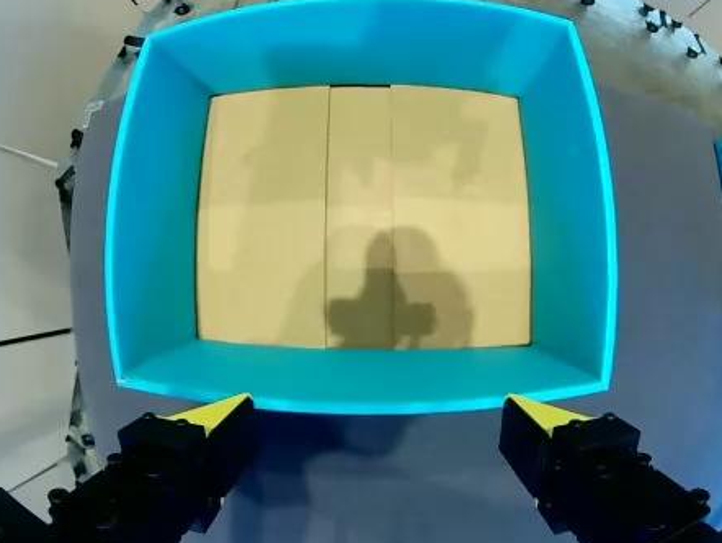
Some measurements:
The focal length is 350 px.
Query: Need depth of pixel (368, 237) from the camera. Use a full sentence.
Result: In this image, the depth of pixel (368, 237) is roughly 340 mm.
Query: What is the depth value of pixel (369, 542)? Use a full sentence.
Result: The depth at pixel (369, 542) is 344 mm.
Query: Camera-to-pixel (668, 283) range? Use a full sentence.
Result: The estimated depth of pixel (668, 283) from the camera is 322 mm.
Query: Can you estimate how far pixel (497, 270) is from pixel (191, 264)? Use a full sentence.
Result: A straight line from pixel (191, 264) to pixel (497, 270) would be 322 mm long.
